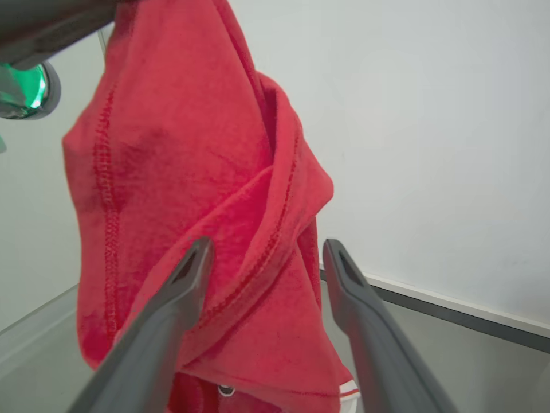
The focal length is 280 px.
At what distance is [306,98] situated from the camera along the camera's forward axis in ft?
2.107

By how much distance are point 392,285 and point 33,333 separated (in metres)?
0.873

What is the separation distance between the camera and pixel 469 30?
0.447 meters

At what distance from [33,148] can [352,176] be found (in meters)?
0.698

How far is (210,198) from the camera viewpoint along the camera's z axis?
11.8 cm

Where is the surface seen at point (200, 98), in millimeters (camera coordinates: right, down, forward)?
(-30, -44, 117)

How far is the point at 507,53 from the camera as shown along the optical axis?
1.415ft

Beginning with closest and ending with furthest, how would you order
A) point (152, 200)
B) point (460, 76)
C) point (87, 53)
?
point (152, 200) < point (460, 76) < point (87, 53)

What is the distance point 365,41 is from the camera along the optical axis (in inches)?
20.99

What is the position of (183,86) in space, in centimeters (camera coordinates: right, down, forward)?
(-3.7, -4.8, 11.5)

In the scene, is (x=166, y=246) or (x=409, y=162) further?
(x=409, y=162)

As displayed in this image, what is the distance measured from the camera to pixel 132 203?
0.117 meters

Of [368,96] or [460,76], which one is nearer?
[460,76]

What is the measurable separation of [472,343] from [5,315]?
1019 millimetres

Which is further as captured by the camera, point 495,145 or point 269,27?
point 269,27

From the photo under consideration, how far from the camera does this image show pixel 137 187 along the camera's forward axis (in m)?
0.116

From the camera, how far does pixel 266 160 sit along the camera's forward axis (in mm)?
124

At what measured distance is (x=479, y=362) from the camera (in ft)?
1.773

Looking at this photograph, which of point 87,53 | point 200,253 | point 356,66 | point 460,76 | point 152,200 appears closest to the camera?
point 200,253

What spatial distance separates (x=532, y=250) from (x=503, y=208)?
10.2 centimetres

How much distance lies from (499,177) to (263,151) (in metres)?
0.555

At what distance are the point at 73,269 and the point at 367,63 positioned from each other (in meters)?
0.822

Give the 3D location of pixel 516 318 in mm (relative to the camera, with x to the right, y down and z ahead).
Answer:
(518, 237, 570)
